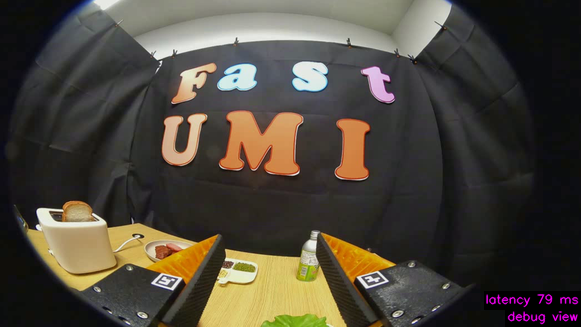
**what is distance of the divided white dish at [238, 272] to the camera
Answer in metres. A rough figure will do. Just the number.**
0.44

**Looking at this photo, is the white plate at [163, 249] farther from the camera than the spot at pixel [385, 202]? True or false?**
false

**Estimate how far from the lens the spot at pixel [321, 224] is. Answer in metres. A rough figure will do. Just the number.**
0.78

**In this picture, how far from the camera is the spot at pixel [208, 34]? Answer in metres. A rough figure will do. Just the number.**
1.11

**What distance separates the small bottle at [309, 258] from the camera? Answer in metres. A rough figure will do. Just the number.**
0.45

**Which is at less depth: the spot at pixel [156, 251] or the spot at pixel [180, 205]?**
spot at pixel [156, 251]

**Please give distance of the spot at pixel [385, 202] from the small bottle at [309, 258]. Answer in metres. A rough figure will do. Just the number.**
0.52

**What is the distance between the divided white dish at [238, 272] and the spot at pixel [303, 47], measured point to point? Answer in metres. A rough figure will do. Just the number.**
1.36

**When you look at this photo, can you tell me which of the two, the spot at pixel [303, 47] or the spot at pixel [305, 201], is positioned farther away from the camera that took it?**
spot at pixel [303, 47]

